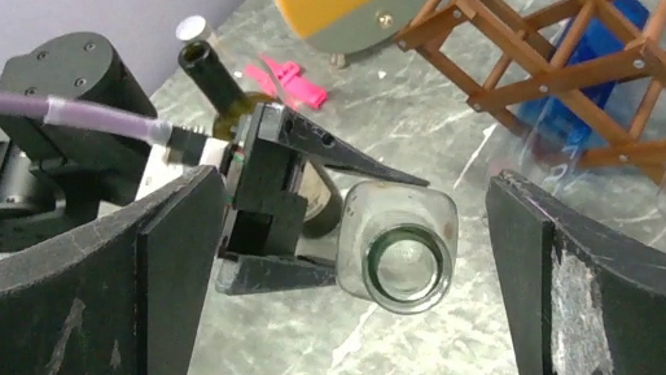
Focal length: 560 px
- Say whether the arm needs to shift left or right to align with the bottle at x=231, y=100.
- Left
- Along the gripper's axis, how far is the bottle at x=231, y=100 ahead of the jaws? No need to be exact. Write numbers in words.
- Twenty-four centimetres
